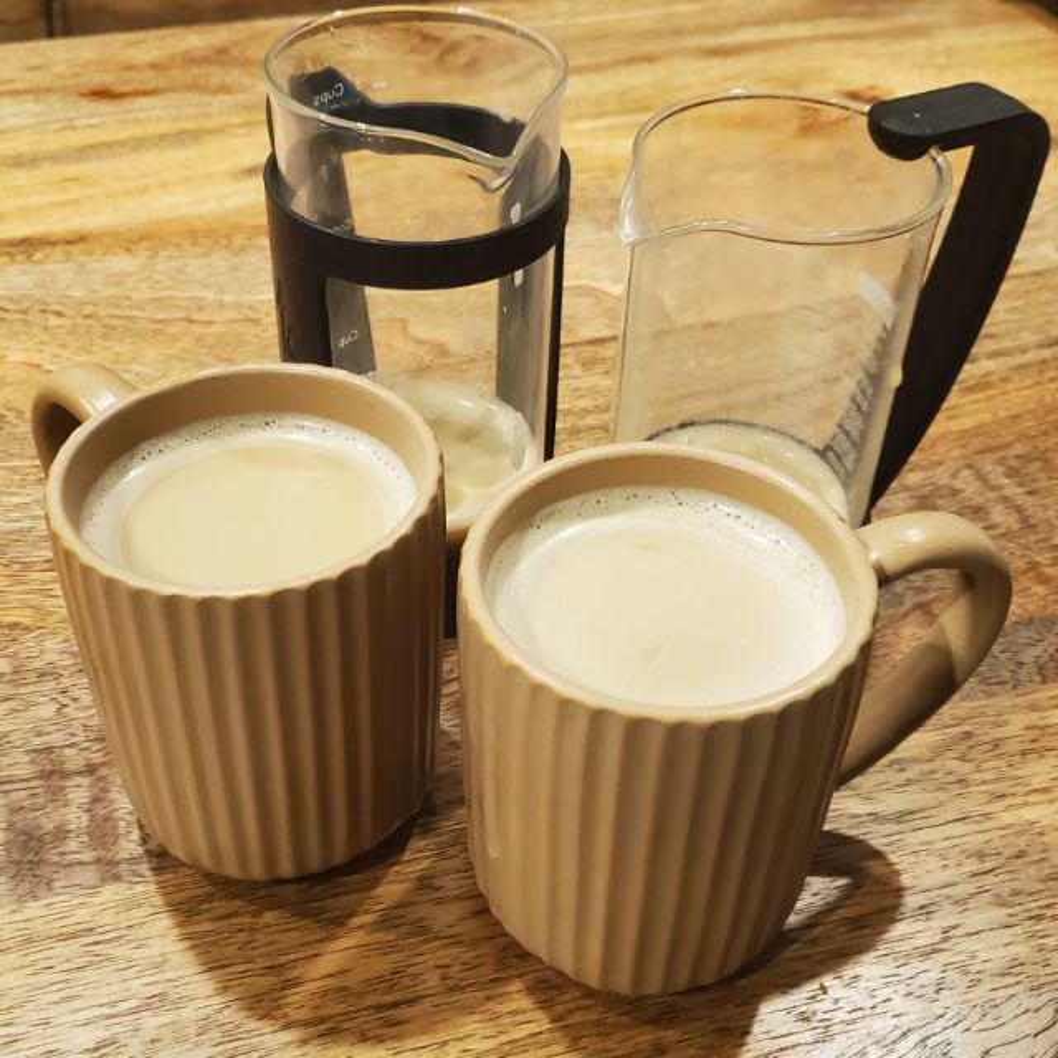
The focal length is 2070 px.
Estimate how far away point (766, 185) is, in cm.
61.3
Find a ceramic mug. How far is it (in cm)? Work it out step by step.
Position in the image: (688, 781)
Edge pixels: (500, 919), (936, 513)
Span in pixels = sqrt((936 - 500)^2 + (919 - 513)^2) = 596 px
True span: about 12.5 cm
Depth = focal length * true span / span in pixels = 2070 * 12.5 / 596 = 43.4 cm
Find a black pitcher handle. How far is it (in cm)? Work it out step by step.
Position in the image: (964, 238)
Edge pixels: (872, 503), (984, 86)
Span in pixels = sqrt((984 - 872)^2 + (503 - 86)^2) = 432 px
True span: about 10.9 cm
Depth = focal length * true span / span in pixels = 2070 * 10.9 / 432 = 52.2 cm
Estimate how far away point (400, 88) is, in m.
0.599
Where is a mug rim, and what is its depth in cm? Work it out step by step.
Position in the image: (637, 706)
Edge pixels: (462, 571), (875, 607)
Span in pixels = sqrt((875 - 462)^2 + (607 - 571)^2) = 415 px
True span: about 8.5 cm
Depth = focal length * true span / span in pixels = 2070 * 8.5 / 415 = 42.4 cm
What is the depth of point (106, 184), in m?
0.752
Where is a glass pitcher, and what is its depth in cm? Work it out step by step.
Position in the image: (424, 225)
Edge pixels: (379, 7), (458, 543)
Span in pixels = sqrt((458 - 379)^2 + (543 - 7)^2) = 542 px
True span: about 14.6 cm
Depth = focal length * true span / span in pixels = 2070 * 14.6 / 542 = 55.8 cm
